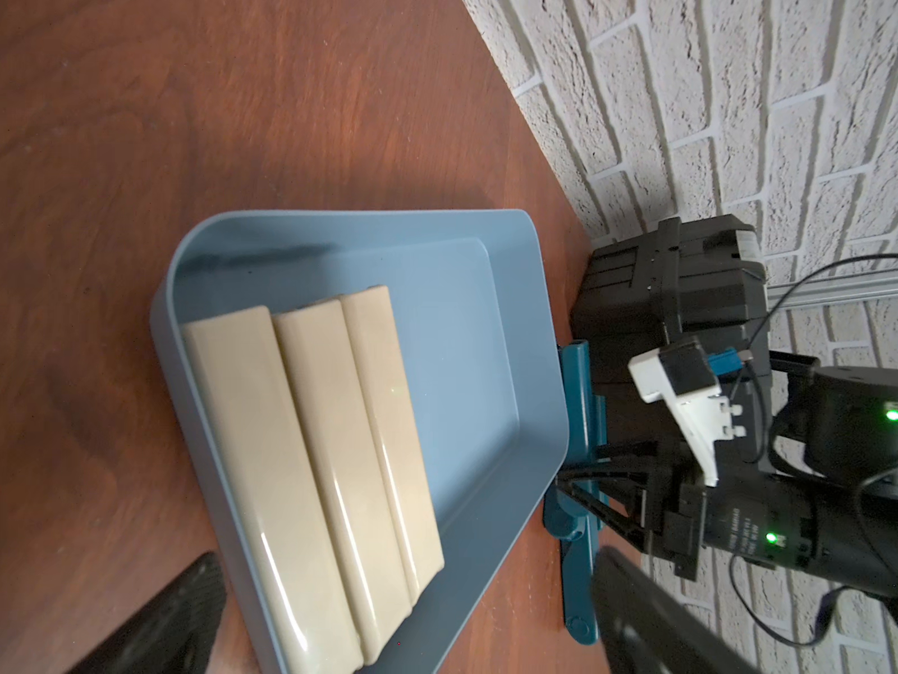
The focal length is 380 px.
What forward advance puts the fingertips level with the storage box near (464, 349) (cm)? Answer: approx. 18 cm
what sideways move puts the gripper in line with the storage box near (464, 349) (cm)? Answer: right 4 cm
